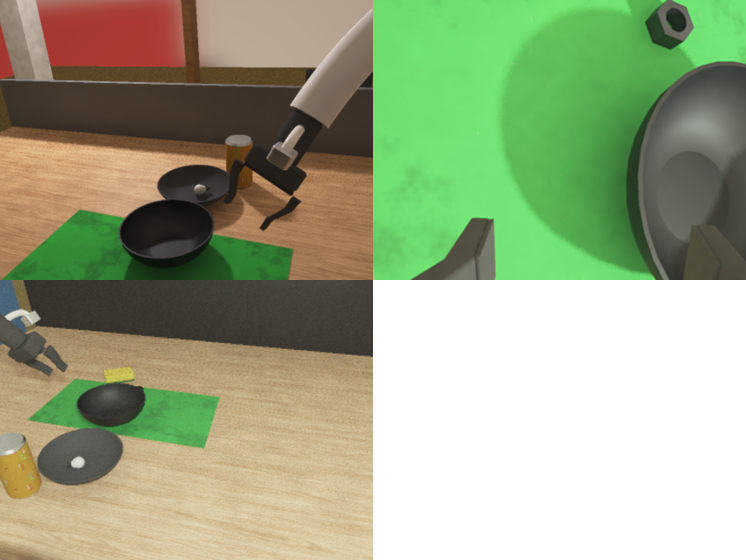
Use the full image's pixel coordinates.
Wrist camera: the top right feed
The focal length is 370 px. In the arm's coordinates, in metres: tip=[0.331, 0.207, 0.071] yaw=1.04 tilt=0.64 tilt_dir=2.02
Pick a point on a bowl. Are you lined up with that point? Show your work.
Bowl: pixel (723, 171)
Spot straight below the gripper: (503, 233)
Offset right in the picture ≈ 0.179 m
Offset up in the picture ≈ 0.053 m
Picture right, in the arm's axes = (cos(yaw), sin(yaw)) = (cos(1.04), sin(1.04)) = (0.506, 0.862)
Picture up, in the arm's axes = (-sin(yaw), cos(yaw)) = (-0.862, 0.506)
Move = offset right × picture right + offset up × picture up = 0.179 × (0.506, 0.862) + 0.053 × (-0.862, 0.506) = (0.045, 0.181) m
Target = tip + move = (0.331, 0.207) + (0.045, 0.181) = (0.376, 0.388) m
Distance to move = √(0.045² + 0.181²) = 0.187 m
Lined up (within 0.02 m)? 0.187 ≥ 0.02, so no
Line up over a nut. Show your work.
Nut: pixel (674, 19)
Spot straight below the gripper: (503, 233)
Offset right in the picture ≈ 0.132 m
Offset up in the picture ≈ 0.176 m
Picture right, in the arm's axes = (cos(yaw), sin(yaw)) = (cos(1.04), sin(1.04)) = (0.506, 0.862)
Picture up, in the arm's axes = (-sin(yaw), cos(yaw)) = (-0.862, 0.506)
Move = offset right × picture right + offset up × picture up = 0.132 × (0.506, 0.862) + 0.176 × (-0.862, 0.506) = (-0.085, 0.203) m
Target = tip + move = (0.331, 0.207) + (-0.085, 0.203) = (0.246, 0.410) m
Distance to move = √((-0.085)² + 0.203²) = 0.220 m
Already lined up (within 0.02 m)? 0.220 ≥ 0.02, so no
